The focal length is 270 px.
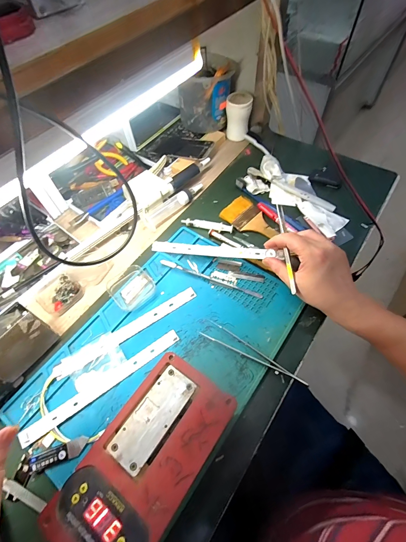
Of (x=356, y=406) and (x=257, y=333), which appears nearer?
(x=257, y=333)

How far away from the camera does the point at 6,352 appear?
333 millimetres

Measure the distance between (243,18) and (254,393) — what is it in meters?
0.647

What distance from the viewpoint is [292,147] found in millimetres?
613

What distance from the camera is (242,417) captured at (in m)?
0.339

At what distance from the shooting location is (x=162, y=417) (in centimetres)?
28.8

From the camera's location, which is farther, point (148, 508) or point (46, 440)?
point (46, 440)

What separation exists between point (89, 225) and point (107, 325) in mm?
213

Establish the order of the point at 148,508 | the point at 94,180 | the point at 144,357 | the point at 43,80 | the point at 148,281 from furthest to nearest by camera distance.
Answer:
the point at 94,180, the point at 148,281, the point at 144,357, the point at 148,508, the point at 43,80

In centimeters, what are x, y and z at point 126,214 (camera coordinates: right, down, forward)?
(-14.6, -10.9, 52.6)

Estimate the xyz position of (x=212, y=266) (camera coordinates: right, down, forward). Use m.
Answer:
(0.016, -0.007, 0.451)

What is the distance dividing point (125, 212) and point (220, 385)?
13.98 inches

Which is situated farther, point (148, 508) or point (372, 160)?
point (372, 160)

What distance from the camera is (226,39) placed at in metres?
0.551

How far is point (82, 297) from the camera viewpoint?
1.438 ft

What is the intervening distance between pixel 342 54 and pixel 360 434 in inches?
52.39

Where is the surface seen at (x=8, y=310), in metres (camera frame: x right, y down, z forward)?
(-0.239, 0.049, 0.339)

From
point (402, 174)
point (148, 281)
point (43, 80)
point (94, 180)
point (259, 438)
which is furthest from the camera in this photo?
point (402, 174)

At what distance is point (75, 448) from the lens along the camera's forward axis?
0.325 metres

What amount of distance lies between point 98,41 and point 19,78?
88mm

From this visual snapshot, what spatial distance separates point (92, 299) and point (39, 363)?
11.3 cm

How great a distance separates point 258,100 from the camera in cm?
57.6

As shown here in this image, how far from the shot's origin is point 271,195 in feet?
1.764
